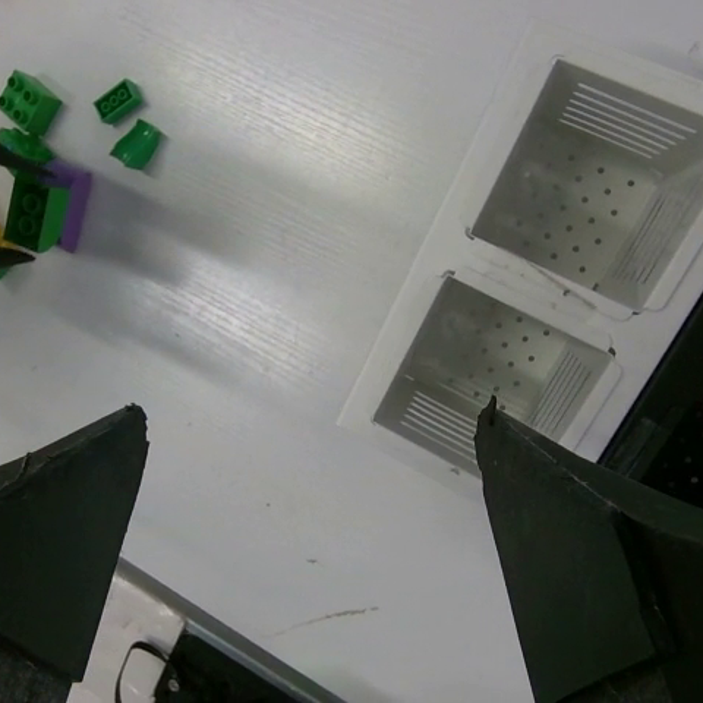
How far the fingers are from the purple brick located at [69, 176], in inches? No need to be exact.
approx 14 in
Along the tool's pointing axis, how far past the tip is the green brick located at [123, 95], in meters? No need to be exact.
Around 0.31 m forward.
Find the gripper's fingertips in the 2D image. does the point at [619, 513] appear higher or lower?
The point at [619, 513] is lower in the 2D image.
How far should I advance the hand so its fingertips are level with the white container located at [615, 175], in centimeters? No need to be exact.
Close to 19 cm.
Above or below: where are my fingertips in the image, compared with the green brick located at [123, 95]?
The fingertips appear below the green brick located at [123, 95] in the image.
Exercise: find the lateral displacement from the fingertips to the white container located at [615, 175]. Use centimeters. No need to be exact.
For the white container located at [615, 175]: 16 cm right.
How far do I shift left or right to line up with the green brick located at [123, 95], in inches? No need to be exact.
Roughly 6 in left.
